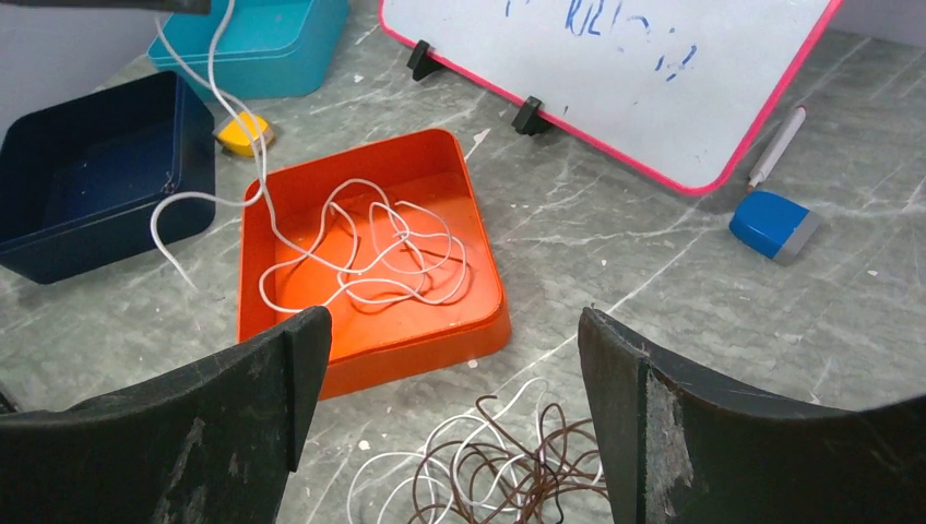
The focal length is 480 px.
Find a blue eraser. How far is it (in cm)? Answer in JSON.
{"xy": [773, 224], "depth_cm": 34.9}
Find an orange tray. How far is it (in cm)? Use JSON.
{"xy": [448, 335], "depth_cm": 30.9}
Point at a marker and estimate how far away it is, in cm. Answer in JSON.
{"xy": [792, 124], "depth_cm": 40.7}
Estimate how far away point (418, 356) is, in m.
0.324
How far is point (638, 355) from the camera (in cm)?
9.8
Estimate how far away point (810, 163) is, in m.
0.398
